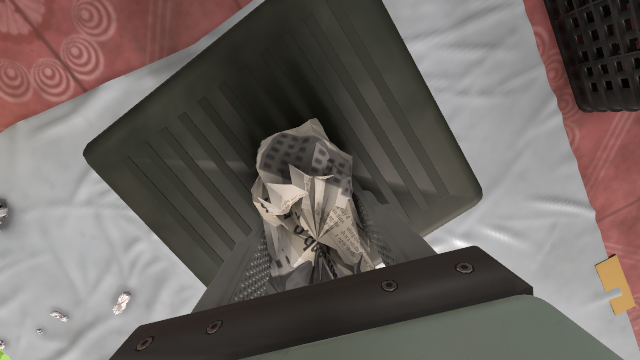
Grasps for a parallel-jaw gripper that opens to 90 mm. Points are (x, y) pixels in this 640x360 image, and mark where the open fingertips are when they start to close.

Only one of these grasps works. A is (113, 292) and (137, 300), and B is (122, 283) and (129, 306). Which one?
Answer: A

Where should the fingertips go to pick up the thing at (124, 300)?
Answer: [[106, 294], [140, 305]]

